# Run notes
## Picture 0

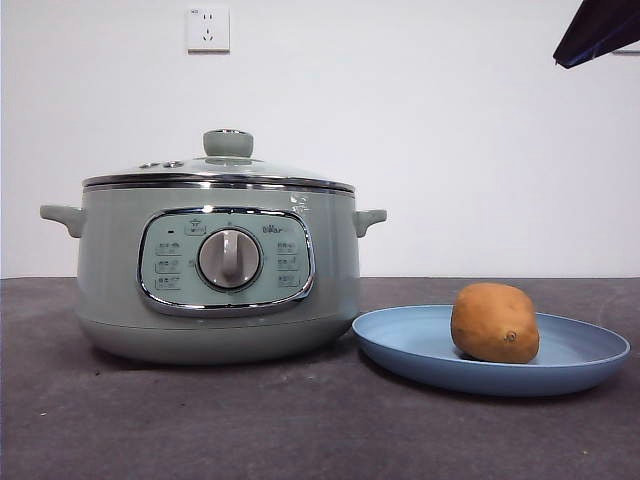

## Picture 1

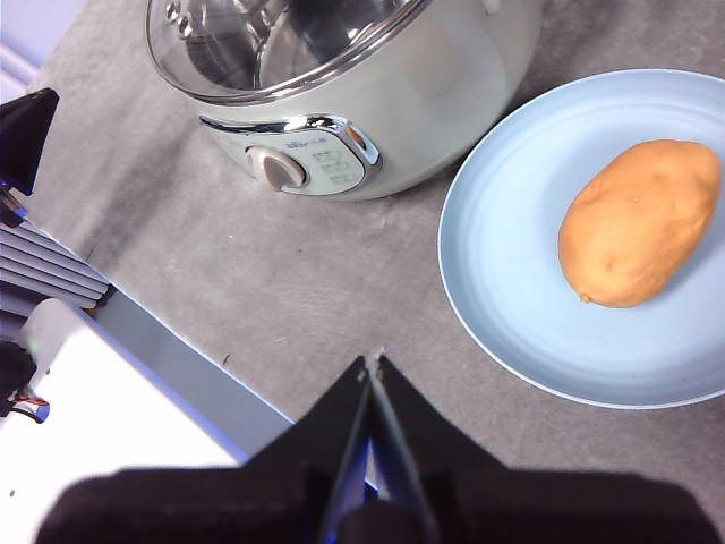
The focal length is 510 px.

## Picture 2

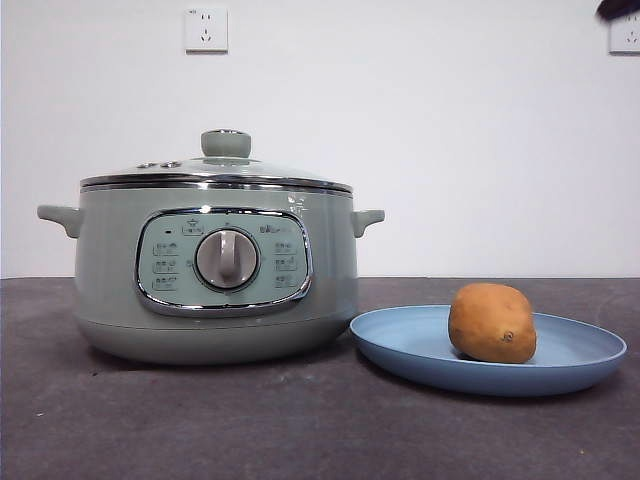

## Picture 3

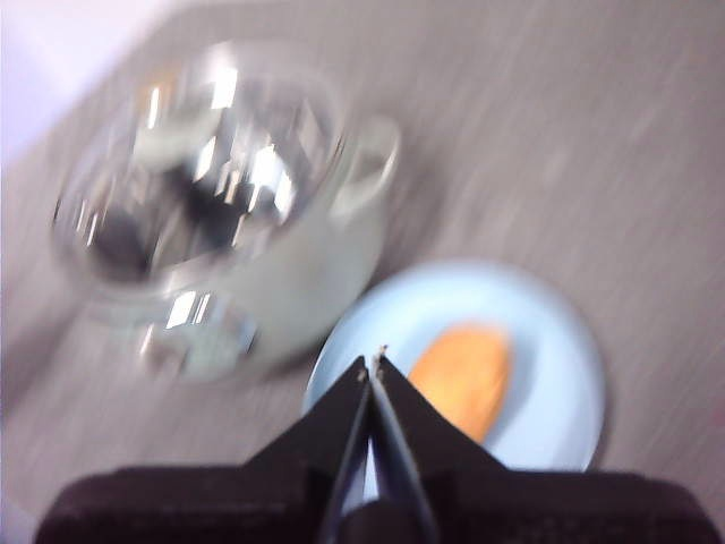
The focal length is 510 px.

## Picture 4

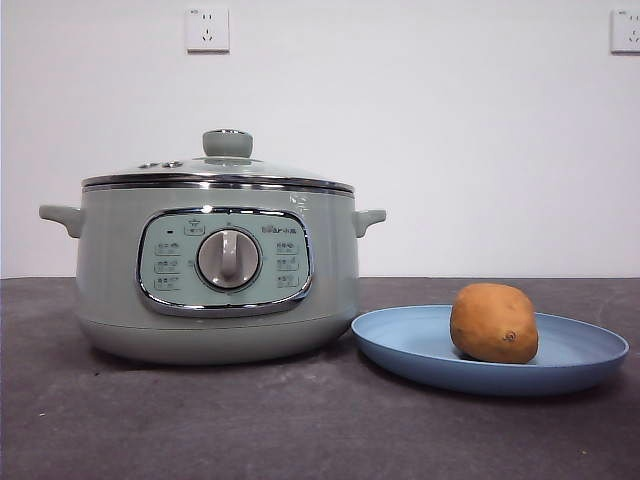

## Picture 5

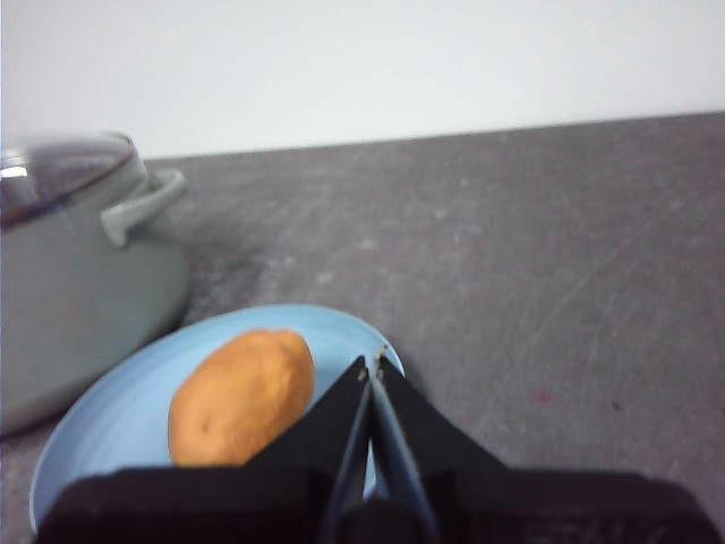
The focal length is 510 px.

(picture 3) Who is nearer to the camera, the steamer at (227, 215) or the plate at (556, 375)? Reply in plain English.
That's the plate.
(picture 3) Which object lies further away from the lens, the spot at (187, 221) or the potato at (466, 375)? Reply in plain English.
I think the spot at (187, 221).
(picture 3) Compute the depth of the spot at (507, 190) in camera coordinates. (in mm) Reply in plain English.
It's roughly 481 mm from the lens.
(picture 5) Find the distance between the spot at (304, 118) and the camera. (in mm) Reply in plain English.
The spot at (304, 118) sits about 789 mm away.
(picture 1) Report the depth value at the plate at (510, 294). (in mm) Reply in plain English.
Roughly 314 mm from the viewpoint.
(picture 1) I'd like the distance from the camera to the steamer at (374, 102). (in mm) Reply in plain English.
Its depth is about 279 mm.
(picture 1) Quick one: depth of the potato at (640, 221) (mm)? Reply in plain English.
Its depth is about 244 mm.
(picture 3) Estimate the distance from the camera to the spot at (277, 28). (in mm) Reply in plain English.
Somewhere near 809 mm.
